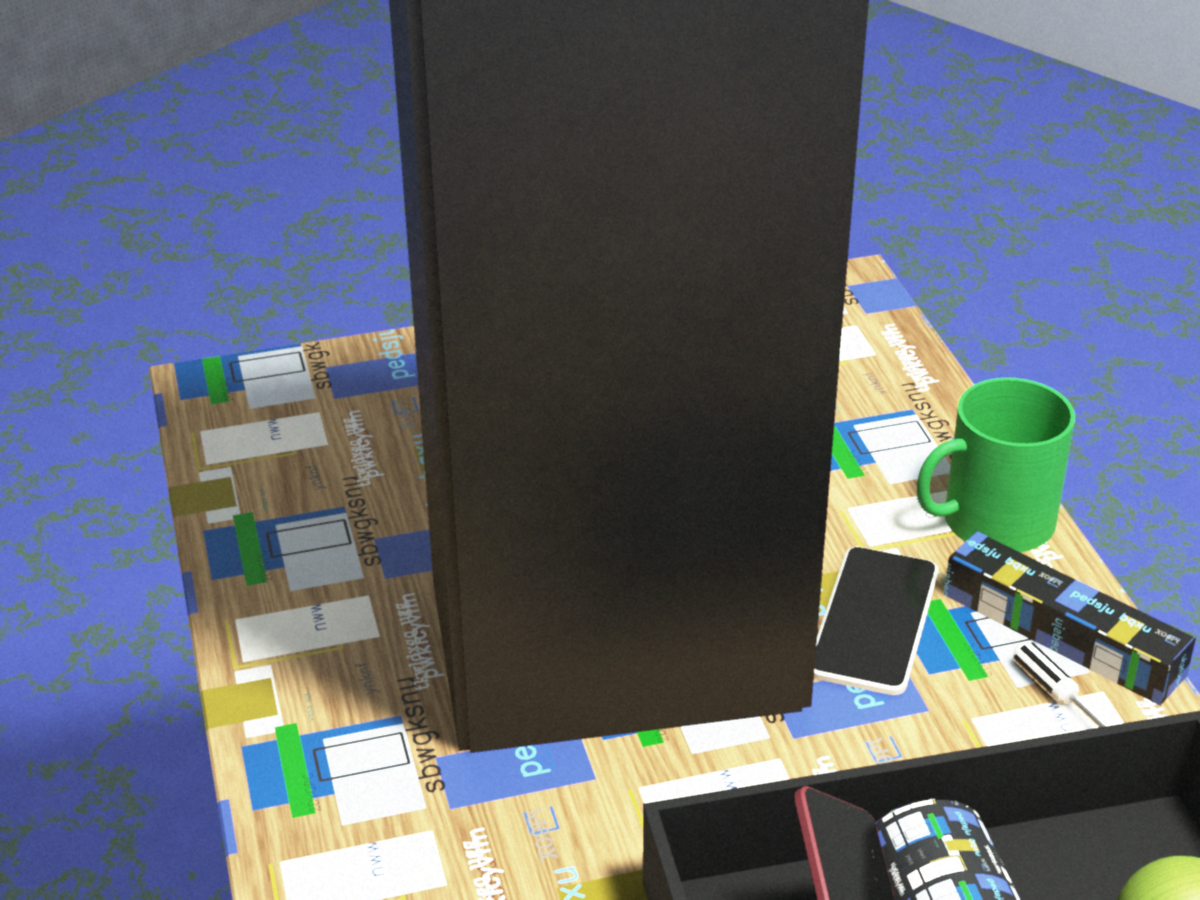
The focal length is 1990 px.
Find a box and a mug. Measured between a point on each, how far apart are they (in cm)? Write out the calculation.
Box: at (1069, 617), depth ≈ 143.9 cm
Mug: at (1002, 472), depth ≈ 151.0 cm
Offset across the image ≈ 11.0 cm
Depth offset = 151.0 - 143.9 = 7.1 cm
Distance = √(offset across the image² + depth offset²) = √(11.0² + 7.1²) = 13.1 cm
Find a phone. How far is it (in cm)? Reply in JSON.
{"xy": [874, 620], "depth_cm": 148.3}
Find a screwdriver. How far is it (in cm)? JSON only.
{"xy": [1050, 677], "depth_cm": 142.0}
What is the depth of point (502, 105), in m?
1.09
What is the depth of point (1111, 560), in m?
2.94
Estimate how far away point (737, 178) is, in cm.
114.4
